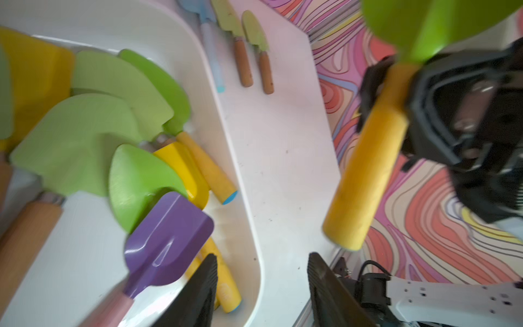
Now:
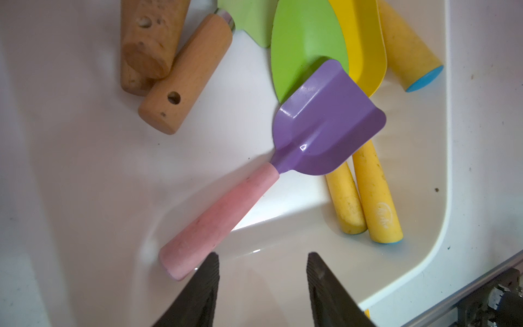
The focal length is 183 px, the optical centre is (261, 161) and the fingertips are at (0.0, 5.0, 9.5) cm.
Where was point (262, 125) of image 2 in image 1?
[114, 258]
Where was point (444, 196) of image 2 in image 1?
[258, 262]
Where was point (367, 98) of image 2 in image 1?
[201, 211]
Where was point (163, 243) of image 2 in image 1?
out of view
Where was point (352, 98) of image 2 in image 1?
[190, 214]
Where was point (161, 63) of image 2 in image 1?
out of view
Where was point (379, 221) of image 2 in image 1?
[223, 297]
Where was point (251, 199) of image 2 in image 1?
out of view
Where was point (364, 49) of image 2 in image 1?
[193, 177]
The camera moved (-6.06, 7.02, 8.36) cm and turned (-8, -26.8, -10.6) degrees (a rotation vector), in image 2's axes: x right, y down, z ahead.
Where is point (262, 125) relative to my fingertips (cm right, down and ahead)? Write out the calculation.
Match in image 1: (114, 258)
Lens distortion: small, but non-square pixels can throw off triangulation
Depth ≈ 15.6 cm
Right of the camera ≈ 0.1 cm
Down from the camera ≈ -2.8 cm
Offset = (right, down, depth) − fingertips = (0.1, -2.8, 15.6) − (0.0, 5.0, 9.5) = (0.1, -7.8, 6.1) cm
Would closing now pinch that exact spot? no
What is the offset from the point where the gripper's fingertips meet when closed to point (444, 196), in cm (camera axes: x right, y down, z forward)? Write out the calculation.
Match in image 1: (258, 262)
Lens distortion: small
Corrected for the turn = (258, 262) rotated by (8, 26.8, 10.6) degrees = (329, 243)
Shift in x = 329 − 444 = -115 px
Pixels from centre = 329 − 261 = 68 px
Depth = (focal length × move right − pixels from centre × move ahead) ÷ shift = (183 × (-6.06) − 68 × 8.36) ÷ (-115) = (-1108.98 − 568.48) ÷ (-115) = -1677.46 ÷ (-115) = 14.6 cm
Right of the camera = (x − centre x) × depth ÷ focal length = (444 − 261) × 14.6 ÷ 183 = 14.6 cm
Down from the camera = (y − centre y) × depth ÷ focal length = (196 − 161) × 14.6 ÷ 183 = 2.8 cm
Offset = (right, down, depth) − fingertips = (14.6, 2.8, 14.6) − (0.0, 5.0, 9.5) = (14.6, -2.2, 5.1) cm
Would closing now pinch that exact spot? no
